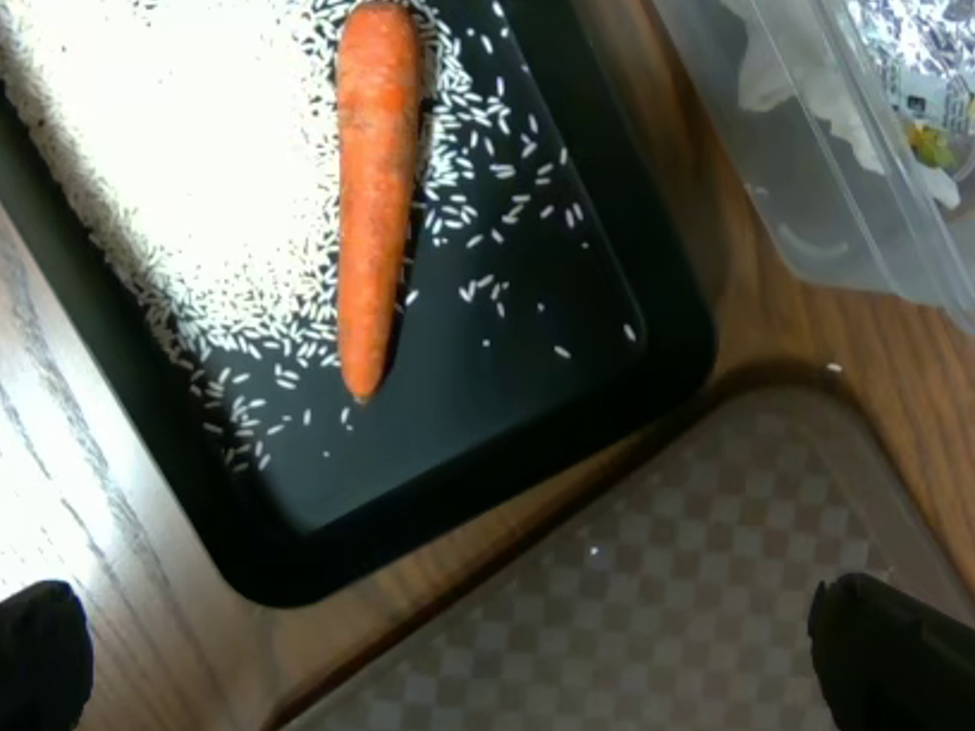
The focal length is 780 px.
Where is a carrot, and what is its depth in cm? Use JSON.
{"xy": [378, 46], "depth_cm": 24.6}
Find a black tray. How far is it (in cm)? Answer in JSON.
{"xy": [483, 414], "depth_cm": 29.4}
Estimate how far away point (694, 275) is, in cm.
25.8
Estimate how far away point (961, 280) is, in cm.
21.4
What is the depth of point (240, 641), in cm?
29.6
